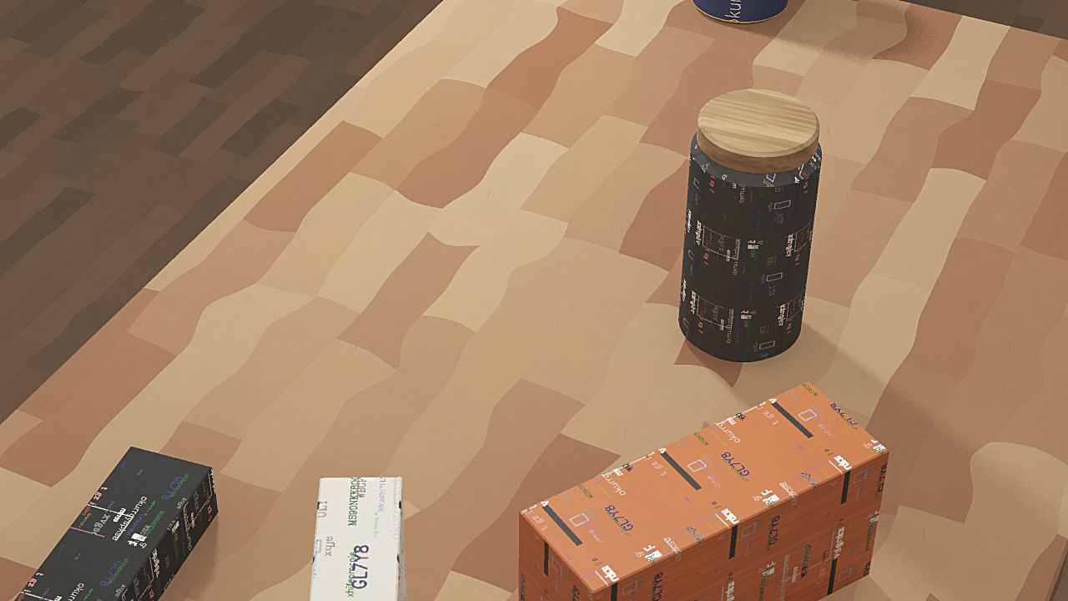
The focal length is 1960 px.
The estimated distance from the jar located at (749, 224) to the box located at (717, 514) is 21.7cm.
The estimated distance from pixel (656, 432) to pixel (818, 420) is 14.6cm.
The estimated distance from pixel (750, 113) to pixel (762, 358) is 15.2cm.
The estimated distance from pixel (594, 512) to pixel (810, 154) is 26.7cm.
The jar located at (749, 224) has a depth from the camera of 109.8cm.
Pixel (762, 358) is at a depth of 116.1cm.
